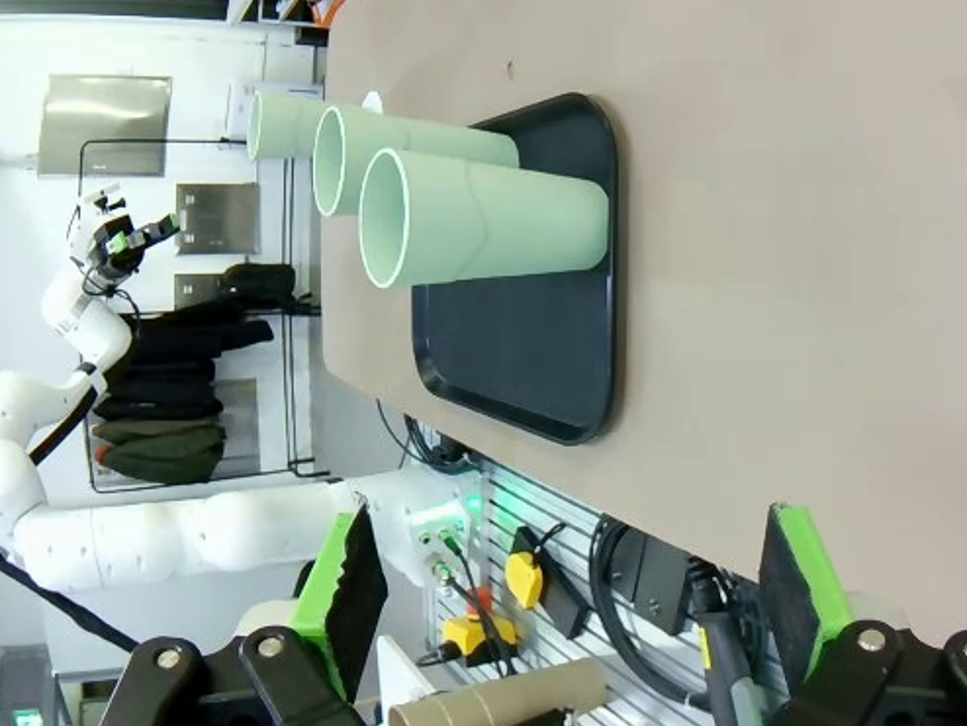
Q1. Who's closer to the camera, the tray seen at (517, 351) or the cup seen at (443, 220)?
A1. Closer: the cup

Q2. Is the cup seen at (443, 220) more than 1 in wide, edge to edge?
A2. Yes

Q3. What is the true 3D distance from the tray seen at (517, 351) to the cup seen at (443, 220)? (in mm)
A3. They're about 222 mm apart.

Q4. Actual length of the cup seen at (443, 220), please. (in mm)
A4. close to 169 mm

